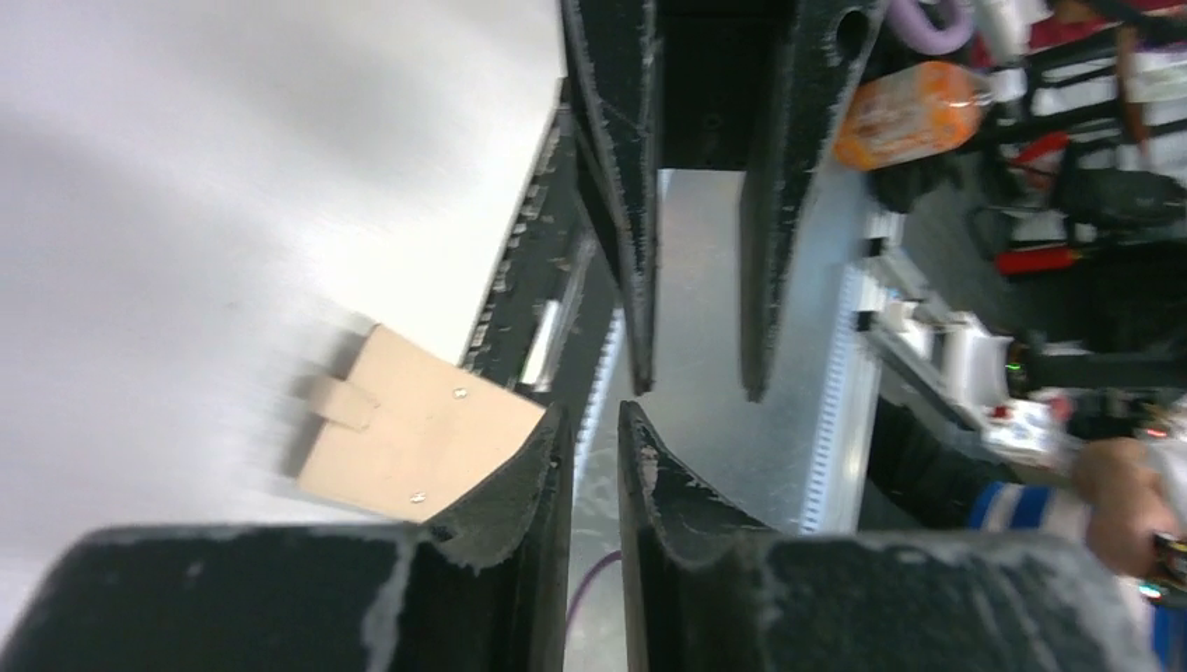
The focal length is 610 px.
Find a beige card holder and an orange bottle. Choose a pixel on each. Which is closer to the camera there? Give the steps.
Beige card holder: pixel (426, 426), depth ≈ 39.6 cm
Orange bottle: pixel (917, 111), depth ≈ 68.8 cm
Compare the depths: 39.6 < 68.8
Closer to the camera: beige card holder
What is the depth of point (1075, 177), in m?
3.32
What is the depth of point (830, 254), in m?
0.77
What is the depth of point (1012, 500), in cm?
96.2
